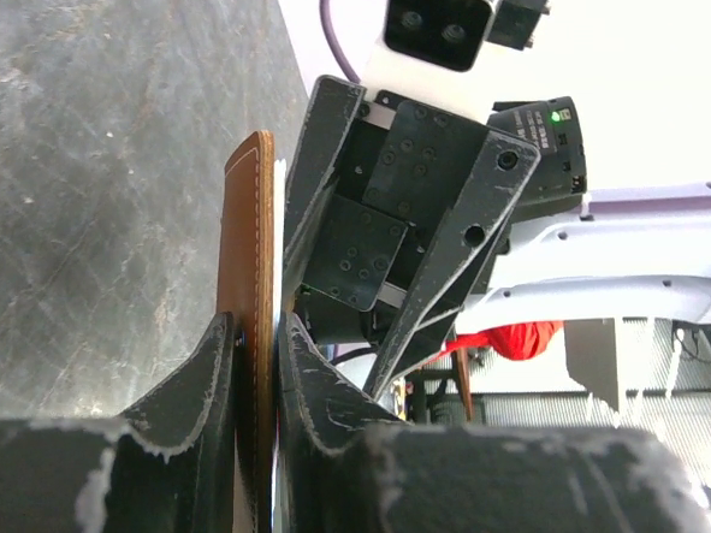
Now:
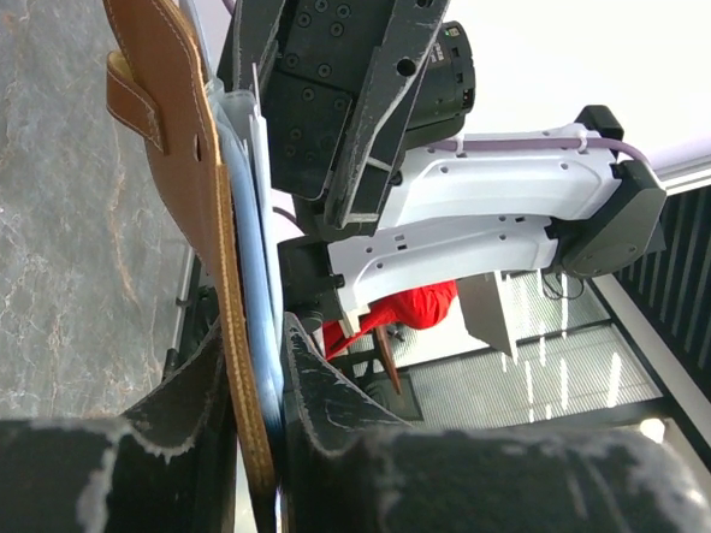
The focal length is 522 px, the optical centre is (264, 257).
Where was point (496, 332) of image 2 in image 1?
[600, 378]
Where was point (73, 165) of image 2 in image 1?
[203, 135]
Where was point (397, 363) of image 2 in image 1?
[472, 388]
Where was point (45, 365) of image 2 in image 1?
[149, 338]
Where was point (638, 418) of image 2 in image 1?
out of view
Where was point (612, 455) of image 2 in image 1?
on the gripper
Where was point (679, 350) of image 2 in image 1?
out of view
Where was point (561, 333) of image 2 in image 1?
[664, 393]
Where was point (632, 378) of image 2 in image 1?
out of view
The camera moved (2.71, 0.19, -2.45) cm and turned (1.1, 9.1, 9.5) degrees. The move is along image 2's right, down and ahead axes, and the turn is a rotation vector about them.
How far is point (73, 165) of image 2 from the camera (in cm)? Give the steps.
In image 1: (203, 135)
Lens distortion: small
Corrected for the turn = (203, 135) rotated by (-1.1, -9.1, -9.5) degrees = (98, 161)
Parallax in x = 98 - 73 = 25 px
Pixels from centre = 98 - 264 = -166 px
Depth = (focal length * move right - pixels from centre * move ahead) / parallax = (522 * 2.71 - (-166) * (-2.45)) / 25 = (1414.62 - 406.7) / 25 = 1007.92 / 25 = 40.3 cm
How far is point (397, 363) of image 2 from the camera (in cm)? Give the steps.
In image 1: (472, 388)
Lens distortion: small
Corrected for the turn = (472, 388) rotated by (-1.1, -9.1, -9.5) degrees = (400, 364)
Parallax in x = 400 - 397 = 3 px, too small to triangulate
Depth ≈ 430.1 cm
